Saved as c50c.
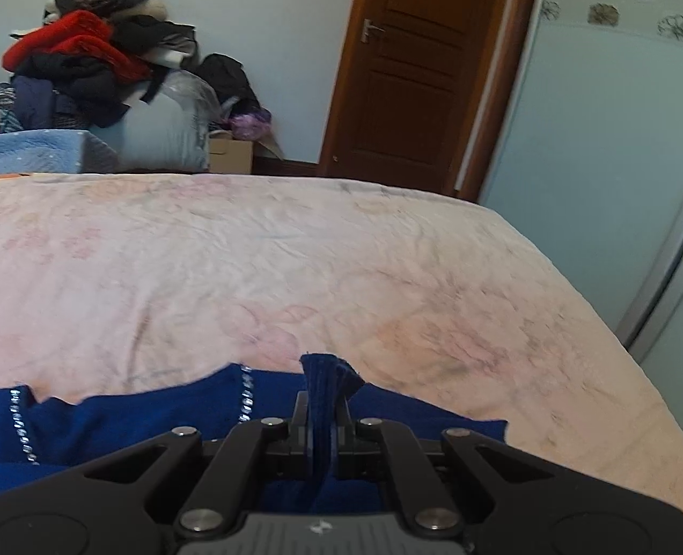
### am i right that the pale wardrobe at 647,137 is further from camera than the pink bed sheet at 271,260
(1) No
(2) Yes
2

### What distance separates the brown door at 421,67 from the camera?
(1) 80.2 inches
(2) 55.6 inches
1

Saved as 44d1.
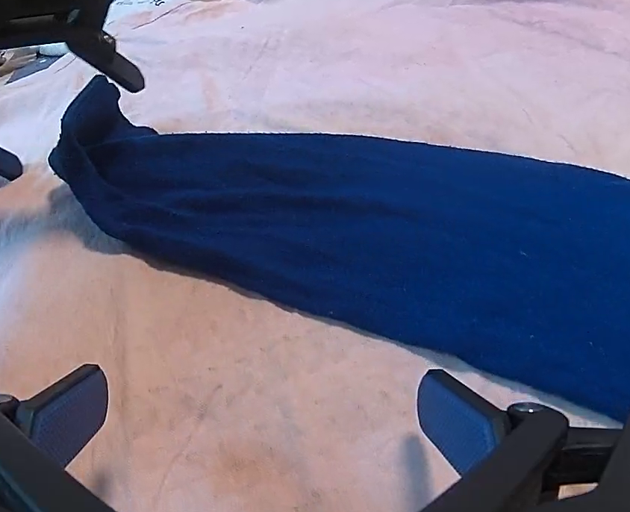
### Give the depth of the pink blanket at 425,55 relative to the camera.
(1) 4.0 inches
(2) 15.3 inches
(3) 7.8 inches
2

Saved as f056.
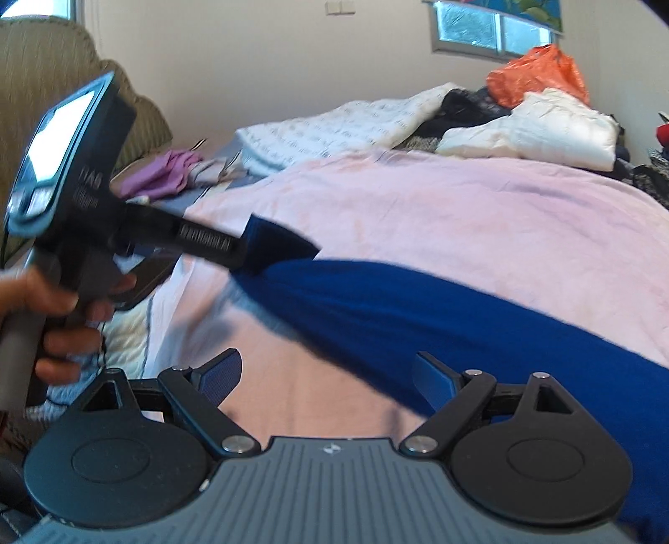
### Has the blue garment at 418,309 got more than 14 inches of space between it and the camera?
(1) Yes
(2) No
2

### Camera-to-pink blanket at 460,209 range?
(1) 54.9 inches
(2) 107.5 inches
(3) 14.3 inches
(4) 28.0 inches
3

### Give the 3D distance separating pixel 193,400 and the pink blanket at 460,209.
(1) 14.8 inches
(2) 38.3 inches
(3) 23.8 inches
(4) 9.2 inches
1

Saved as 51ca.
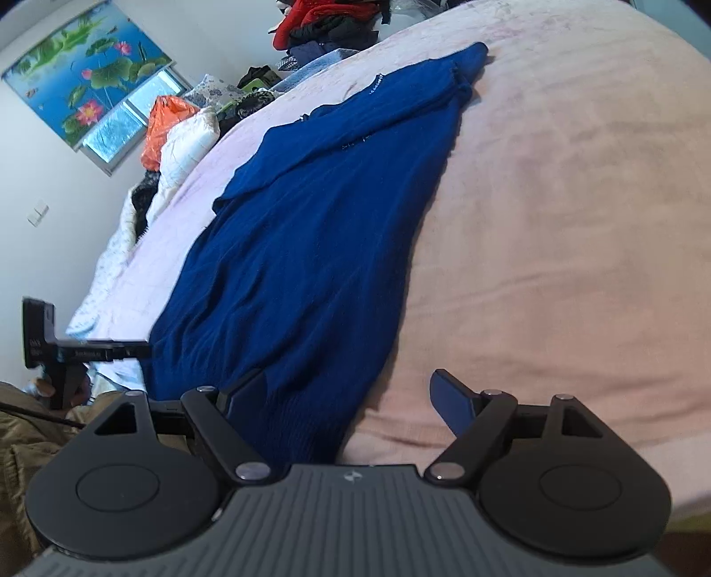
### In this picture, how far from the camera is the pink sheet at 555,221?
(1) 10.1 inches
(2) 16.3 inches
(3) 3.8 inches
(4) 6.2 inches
4

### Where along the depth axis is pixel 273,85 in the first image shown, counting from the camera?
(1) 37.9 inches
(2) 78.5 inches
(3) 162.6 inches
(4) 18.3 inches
2

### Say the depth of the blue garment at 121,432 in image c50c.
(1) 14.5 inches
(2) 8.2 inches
2

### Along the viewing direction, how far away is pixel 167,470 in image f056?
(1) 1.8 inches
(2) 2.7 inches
1

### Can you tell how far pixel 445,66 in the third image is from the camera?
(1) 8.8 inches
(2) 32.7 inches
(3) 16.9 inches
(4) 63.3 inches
4

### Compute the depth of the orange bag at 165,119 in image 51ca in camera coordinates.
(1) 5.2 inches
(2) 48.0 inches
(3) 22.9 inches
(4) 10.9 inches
2

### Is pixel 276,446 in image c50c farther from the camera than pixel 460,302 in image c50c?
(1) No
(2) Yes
1

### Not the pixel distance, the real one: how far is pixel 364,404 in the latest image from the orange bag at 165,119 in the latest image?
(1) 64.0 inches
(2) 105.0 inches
1

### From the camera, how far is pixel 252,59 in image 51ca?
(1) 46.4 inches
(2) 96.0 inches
2

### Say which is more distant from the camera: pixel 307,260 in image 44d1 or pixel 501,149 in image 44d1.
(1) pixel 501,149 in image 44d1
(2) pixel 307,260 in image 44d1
1

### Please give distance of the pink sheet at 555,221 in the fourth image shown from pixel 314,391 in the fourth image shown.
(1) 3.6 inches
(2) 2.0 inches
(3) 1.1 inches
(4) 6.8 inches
4

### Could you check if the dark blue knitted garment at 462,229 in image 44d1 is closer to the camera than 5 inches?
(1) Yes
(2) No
2

